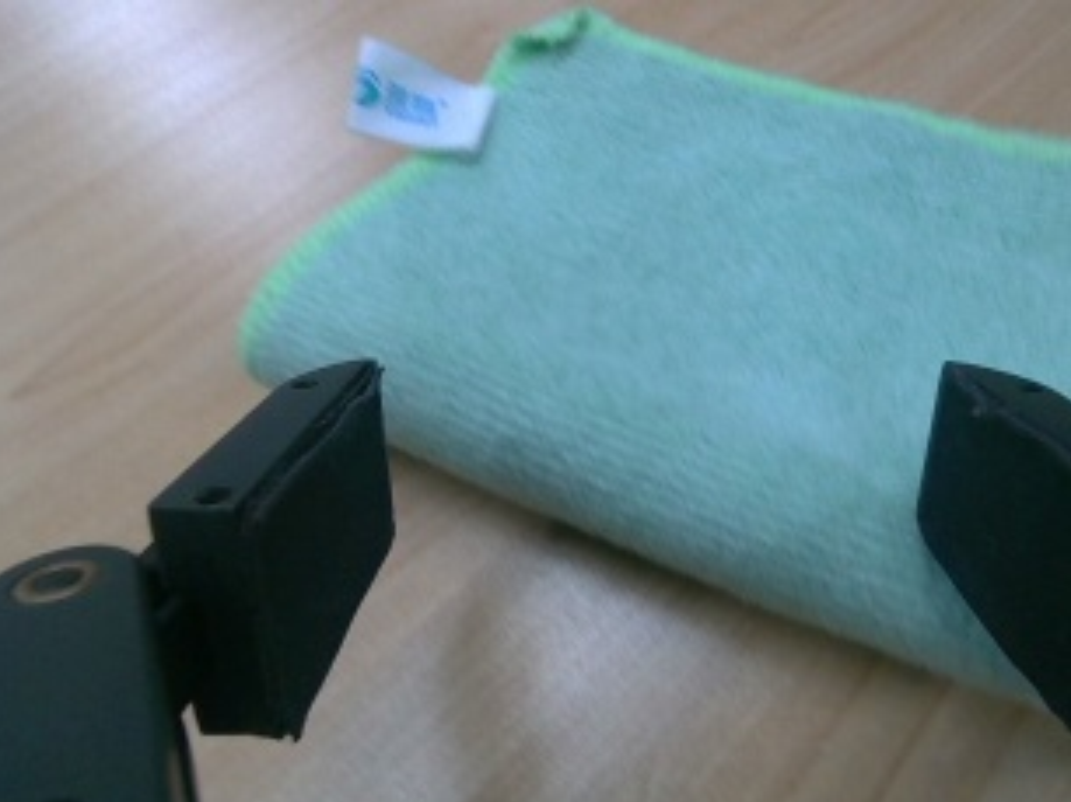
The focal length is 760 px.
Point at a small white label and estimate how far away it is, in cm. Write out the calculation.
Position in the image: (414, 110)
Edges: (358, 84), (487, 116)
Size in the image = √((487 - 358)² + (116 - 84)²) = 133 px
True size ≈ 3.0 cm
Distance from the camera = focal length × true size / size in the image = 760 × 3.0 / 133 = 17.1 cm
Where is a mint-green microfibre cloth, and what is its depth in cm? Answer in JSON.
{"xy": [663, 295], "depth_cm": 14.7}
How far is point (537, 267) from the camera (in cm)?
15.2
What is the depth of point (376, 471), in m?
0.100
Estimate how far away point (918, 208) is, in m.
0.156
